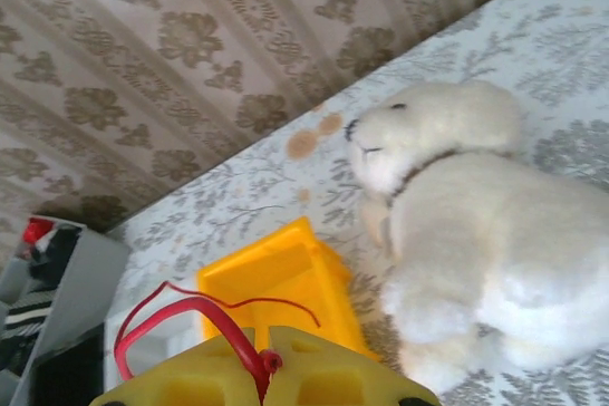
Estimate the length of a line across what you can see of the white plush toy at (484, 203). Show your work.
Physical size: about 20.3 cm
Opposite edges: (459, 85), (521, 367)
Size in pixels = sqrt((521 - 459)^2 + (367 - 85)^2) = 289 px
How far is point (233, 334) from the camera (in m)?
0.08
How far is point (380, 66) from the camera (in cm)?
50.7
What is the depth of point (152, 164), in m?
0.58
